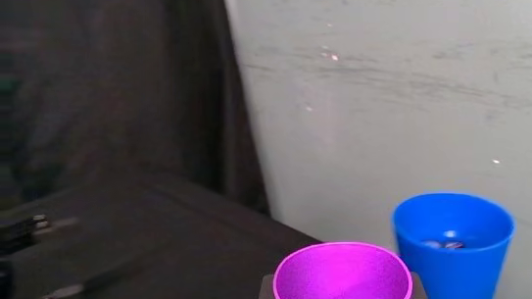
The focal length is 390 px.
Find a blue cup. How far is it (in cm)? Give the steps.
Pixel: (460, 276)
Opposite edges: (399, 246), (499, 275)
Apparent size = √((499 - 399)² + (275 - 246)²) = 104 px
Physical size ≈ 5.1 cm
Depth = focal length · physical size / apparent size = 390 · 5.1 / 104 = 19.1 cm
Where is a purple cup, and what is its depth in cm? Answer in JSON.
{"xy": [343, 293], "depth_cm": 16.8}
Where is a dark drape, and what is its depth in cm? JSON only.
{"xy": [122, 83], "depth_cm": 74.8}
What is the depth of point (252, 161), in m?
0.957
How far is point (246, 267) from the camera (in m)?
0.468
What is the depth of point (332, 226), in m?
0.929
